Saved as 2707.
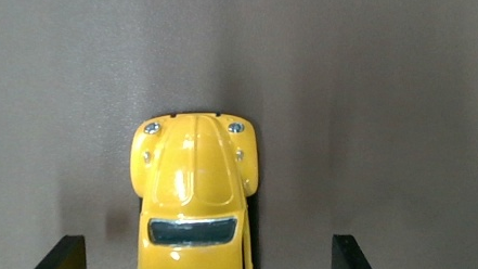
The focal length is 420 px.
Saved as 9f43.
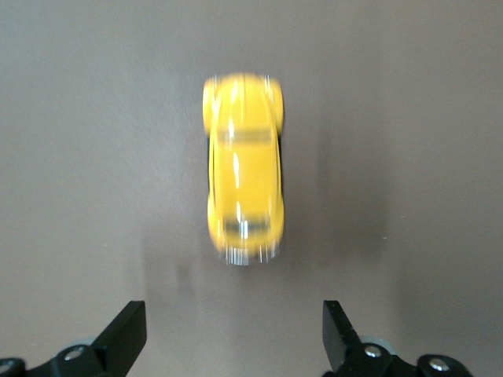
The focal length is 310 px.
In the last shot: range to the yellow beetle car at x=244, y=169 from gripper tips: 0.075 metres
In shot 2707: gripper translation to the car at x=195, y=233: 0.003 metres to the left, then 0.016 metres up, then 0.025 metres back
